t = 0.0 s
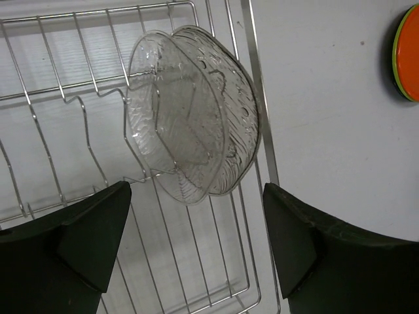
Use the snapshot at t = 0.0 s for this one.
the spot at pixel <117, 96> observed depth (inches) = 11.0
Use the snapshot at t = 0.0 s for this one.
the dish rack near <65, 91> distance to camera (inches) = 10.3
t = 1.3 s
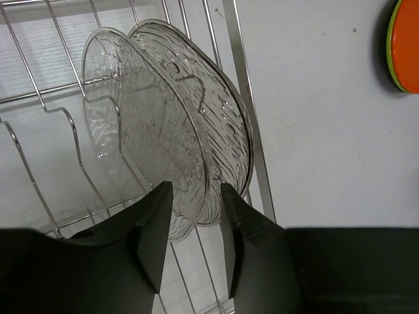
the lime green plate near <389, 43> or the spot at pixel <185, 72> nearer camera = spot at pixel <185, 72>
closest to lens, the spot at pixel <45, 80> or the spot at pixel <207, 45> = spot at pixel <45, 80>
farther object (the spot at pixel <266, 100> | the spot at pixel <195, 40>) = spot at pixel <266, 100>
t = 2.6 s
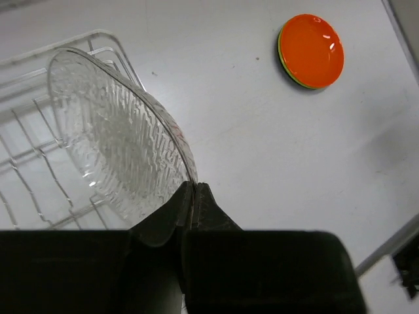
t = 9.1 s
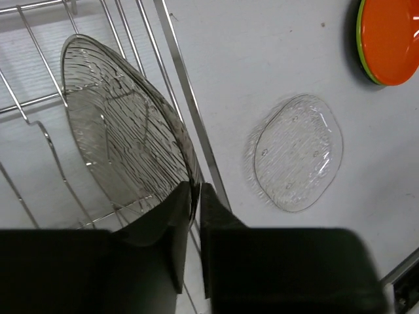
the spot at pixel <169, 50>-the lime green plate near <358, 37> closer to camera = spot at pixel <169, 50>
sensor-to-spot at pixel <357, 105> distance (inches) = 15.2
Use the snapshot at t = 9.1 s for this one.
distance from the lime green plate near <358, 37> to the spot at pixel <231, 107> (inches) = 7.8
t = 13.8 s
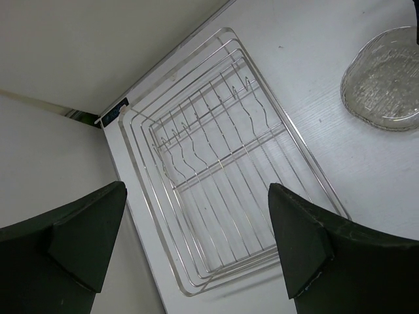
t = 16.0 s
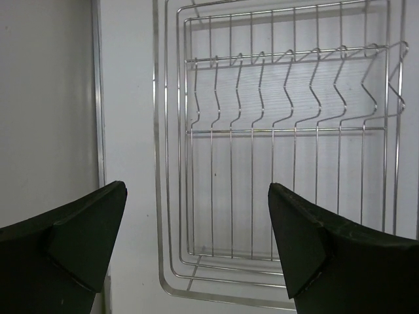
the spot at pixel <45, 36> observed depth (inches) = 14.9
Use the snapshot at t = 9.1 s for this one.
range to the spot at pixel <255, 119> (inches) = 12.3
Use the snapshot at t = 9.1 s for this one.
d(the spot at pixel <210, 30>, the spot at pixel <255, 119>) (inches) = 4.4
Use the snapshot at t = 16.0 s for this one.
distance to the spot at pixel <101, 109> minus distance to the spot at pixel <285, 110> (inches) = 2.9
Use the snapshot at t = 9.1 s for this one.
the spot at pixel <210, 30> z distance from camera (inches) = 10.6
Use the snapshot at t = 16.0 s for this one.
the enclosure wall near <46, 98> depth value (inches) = 14.9
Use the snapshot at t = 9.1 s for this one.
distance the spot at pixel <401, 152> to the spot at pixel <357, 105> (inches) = 6.1
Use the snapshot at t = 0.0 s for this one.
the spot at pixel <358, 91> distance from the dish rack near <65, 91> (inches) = 16.0
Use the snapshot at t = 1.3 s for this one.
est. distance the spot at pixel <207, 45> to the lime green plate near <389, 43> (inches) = 10.1
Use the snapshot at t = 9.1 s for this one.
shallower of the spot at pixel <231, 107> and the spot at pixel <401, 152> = spot at pixel <231, 107>
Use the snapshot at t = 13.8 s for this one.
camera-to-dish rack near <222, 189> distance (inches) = 21.6
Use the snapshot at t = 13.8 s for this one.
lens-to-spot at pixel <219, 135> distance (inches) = 22.3
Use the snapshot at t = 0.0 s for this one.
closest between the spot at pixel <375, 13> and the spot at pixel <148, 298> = spot at pixel <148, 298>
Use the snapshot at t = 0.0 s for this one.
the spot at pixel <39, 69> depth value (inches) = 9.9
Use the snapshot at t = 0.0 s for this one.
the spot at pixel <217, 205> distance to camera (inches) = 13.5
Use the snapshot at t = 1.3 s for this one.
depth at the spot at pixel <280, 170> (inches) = 13.4
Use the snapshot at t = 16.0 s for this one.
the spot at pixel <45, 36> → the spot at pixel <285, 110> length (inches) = 14.8
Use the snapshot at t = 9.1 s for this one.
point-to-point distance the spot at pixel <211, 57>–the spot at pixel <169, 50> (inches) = 1.8
